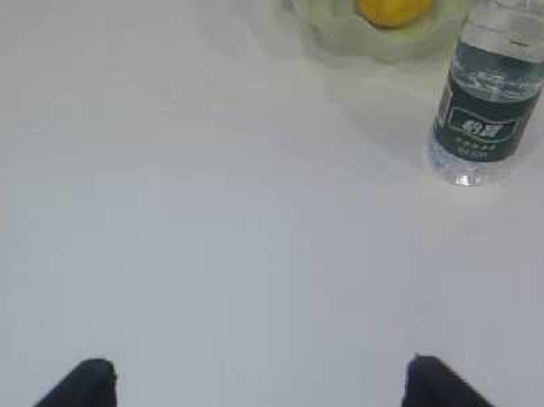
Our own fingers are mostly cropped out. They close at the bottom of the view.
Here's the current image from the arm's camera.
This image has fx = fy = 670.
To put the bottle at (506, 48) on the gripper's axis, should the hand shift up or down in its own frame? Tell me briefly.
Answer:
It's up.
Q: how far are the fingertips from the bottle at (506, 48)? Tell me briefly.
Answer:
It's 347 mm.
